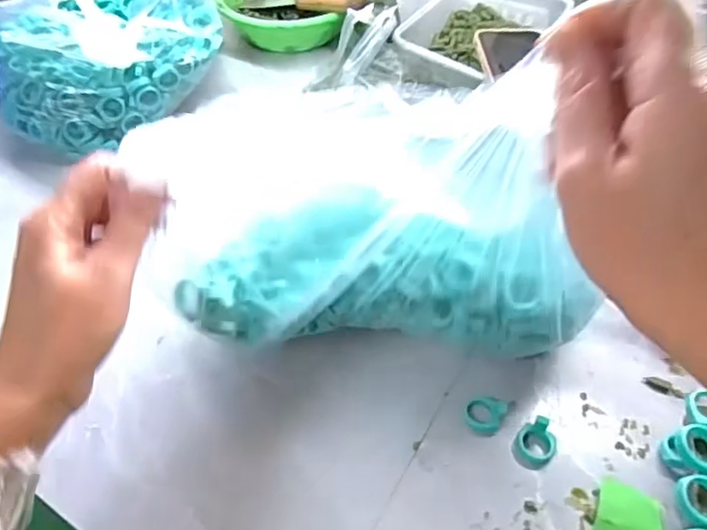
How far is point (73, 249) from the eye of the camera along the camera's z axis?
26.4cm

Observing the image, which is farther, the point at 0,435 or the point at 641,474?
the point at 641,474

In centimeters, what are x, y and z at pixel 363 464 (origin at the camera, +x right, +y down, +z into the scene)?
(0.5, 14.1, 41.2)

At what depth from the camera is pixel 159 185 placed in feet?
0.957

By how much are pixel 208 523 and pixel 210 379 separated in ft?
0.339

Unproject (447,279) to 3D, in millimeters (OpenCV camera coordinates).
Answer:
(60, 10, 395)

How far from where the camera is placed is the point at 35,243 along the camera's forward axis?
0.842 feet

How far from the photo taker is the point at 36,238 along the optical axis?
0.842 ft

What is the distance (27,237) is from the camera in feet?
0.844

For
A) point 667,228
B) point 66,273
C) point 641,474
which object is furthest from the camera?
point 641,474

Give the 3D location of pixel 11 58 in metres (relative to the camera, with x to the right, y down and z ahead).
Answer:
(-0.374, -0.226, 0.583)

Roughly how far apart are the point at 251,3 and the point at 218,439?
0.626 metres

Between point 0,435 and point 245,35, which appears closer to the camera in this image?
point 0,435

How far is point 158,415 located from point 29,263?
0.196 m

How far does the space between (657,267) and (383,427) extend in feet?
0.854

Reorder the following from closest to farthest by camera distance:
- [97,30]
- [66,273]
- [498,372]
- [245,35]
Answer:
[66,273], [498,372], [97,30], [245,35]

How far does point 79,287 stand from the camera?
0.257 meters

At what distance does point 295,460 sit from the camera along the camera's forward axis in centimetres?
40.6

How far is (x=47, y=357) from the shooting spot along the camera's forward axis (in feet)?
0.797

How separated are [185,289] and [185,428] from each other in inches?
4.61

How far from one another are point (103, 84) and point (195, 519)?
0.433 metres

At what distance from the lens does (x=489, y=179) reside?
366mm

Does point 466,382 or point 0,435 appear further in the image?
point 466,382
